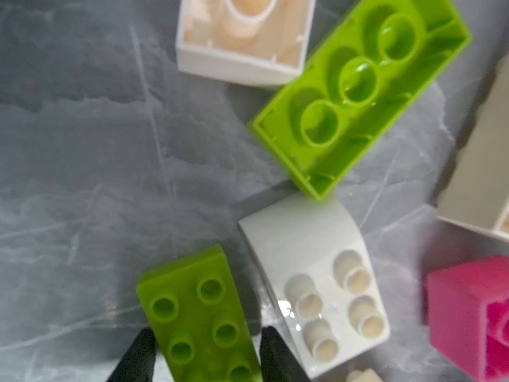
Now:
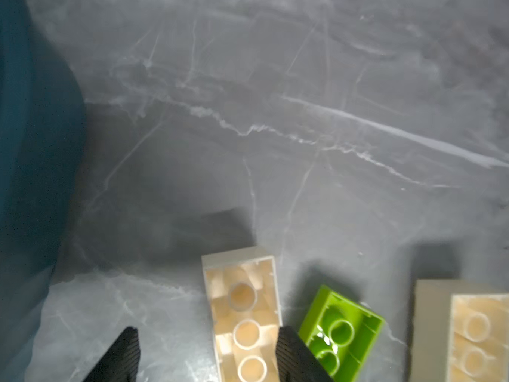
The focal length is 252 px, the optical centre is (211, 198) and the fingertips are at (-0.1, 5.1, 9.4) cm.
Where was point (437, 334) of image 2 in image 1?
out of view
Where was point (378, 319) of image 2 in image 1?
[463, 33]
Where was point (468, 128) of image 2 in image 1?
out of view
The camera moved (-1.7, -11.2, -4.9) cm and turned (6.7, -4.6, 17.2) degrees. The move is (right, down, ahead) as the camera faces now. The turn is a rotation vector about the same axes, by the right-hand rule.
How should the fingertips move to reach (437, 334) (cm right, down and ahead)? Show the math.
In image 1: out of view, so can't triangulate
Estimated depth ≈ 12.2 cm
Right of the camera ≈ 11.1 cm
Down from the camera ≈ 6.2 cm
From the fingertips = (right, down, depth) - fingertips = (11.1, 6.2, 12.2) - (-0.1, 5.1, 9.4) = (11.2, 1.1, 2.8) cm
If I closed now, would that point be between the fingertips? no
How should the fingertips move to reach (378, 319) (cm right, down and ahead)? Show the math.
In image 1: (463, 33)
Lens distortion: small
Corrected for the turn = (463, 33) rotated by (-6.7, 4.6, -17.2) degrees = (425, -6)
Shift in y = -6 - 319 = -325 px
Pixels from centre = -6 - 198 = -204 px
Depth = (focal length × move down - pixels from centre × move ahead) / shift = (252 × (-11.2) - (-204) × (-4.9)) / (-325) = (-2822.4 - 999.6) / (-325) = -3822 / (-325) = 11.8 cm
Right of the camera ≈ 7.9 cm
Down from the camera ≈ 5.3 cm
From the fingertips = (right, down, depth) - fingertips = (7.9, 5.3, 11.8) - (-0.1, 5.1, 9.4) = (8.0, 0.2, 2.4) cm
If I closed now, would that point be between the fingertips? no
